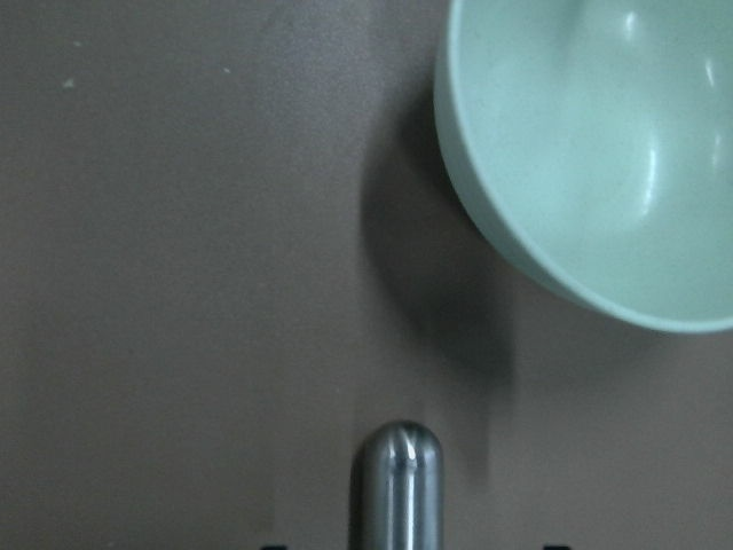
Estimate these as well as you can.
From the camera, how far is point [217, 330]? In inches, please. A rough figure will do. Approximately 6 inches.
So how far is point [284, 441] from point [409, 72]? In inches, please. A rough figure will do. I'd say 5 inches.
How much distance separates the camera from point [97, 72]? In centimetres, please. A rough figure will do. Approximately 16 centimetres.
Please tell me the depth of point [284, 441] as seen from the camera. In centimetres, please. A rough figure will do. It's roughly 17 centimetres from the lens.
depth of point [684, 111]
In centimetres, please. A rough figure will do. Close to 19 centimetres.
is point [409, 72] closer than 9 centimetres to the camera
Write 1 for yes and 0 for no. 0
